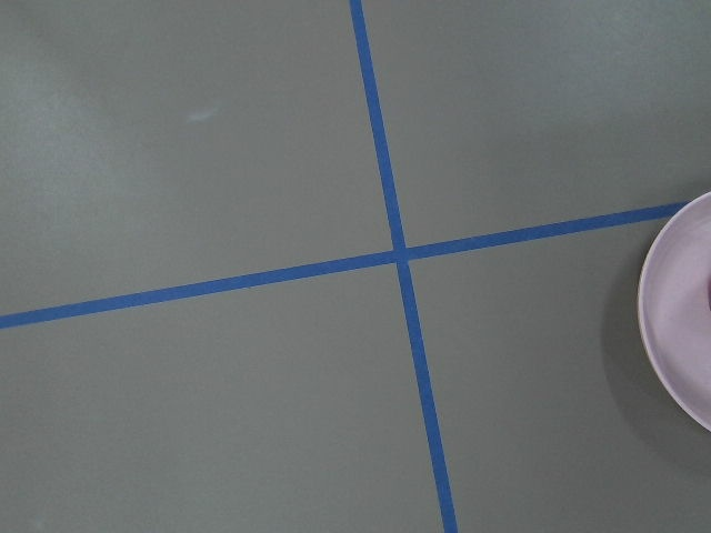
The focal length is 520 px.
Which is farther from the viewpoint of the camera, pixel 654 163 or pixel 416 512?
pixel 654 163

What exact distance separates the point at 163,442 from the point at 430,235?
0.26 m

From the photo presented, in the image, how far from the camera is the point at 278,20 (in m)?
0.44

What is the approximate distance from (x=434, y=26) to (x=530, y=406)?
0.32m

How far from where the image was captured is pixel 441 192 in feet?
1.37

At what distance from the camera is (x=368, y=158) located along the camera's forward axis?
1.388ft

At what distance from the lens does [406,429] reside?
1.299ft

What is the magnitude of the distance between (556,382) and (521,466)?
0.228 ft

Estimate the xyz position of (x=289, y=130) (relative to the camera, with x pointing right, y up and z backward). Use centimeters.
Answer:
(-5.5, 11.4, -42.6)

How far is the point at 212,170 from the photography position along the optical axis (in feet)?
1.39

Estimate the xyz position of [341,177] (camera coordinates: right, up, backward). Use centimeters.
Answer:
(-1.1, 7.5, -42.1)

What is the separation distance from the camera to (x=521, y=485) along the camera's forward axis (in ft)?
1.28

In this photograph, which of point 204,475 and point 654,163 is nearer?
point 204,475

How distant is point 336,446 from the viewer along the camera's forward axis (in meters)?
0.40

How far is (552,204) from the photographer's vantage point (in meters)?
0.42

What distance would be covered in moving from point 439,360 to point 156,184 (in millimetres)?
269

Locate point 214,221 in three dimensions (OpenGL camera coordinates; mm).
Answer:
(-114, 38, -418)

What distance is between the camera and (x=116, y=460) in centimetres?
39.5

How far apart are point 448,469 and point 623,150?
29.2 cm

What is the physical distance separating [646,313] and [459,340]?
140 millimetres
